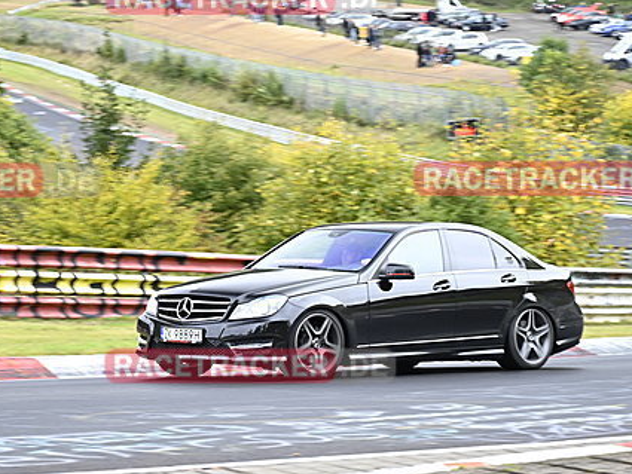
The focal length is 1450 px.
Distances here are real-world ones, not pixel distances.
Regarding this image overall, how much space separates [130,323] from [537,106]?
17339 mm

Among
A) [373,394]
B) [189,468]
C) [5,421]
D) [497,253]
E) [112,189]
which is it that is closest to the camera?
[189,468]

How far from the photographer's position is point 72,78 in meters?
74.2

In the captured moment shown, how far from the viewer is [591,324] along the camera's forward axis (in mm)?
24859

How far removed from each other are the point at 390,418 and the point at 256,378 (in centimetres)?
309

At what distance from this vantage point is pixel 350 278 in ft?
47.3

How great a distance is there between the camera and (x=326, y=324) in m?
14.1

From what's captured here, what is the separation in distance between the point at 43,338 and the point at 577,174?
53.0 ft

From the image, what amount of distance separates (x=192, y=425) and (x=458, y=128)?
23519 millimetres

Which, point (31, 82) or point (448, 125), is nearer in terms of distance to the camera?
point (448, 125)

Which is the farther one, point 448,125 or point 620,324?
point 448,125

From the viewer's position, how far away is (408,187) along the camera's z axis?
27544mm

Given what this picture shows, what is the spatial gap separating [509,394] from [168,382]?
3178mm

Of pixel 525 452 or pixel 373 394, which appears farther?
pixel 373 394

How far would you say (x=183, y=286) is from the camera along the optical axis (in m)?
14.2

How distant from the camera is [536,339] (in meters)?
16.2

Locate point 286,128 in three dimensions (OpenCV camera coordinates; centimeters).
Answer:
(-127, -465, 6222)

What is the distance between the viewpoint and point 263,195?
91.9 ft

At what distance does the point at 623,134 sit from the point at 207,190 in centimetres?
3623

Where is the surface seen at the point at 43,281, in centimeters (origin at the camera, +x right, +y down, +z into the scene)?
(-382, 63, 2027)

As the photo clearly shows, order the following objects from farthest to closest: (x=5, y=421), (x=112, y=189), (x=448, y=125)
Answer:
(x=448, y=125) > (x=112, y=189) > (x=5, y=421)

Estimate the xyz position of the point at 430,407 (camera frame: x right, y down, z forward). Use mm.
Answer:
(942, 1410, 12058)

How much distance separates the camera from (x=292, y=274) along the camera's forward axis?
14.4 m
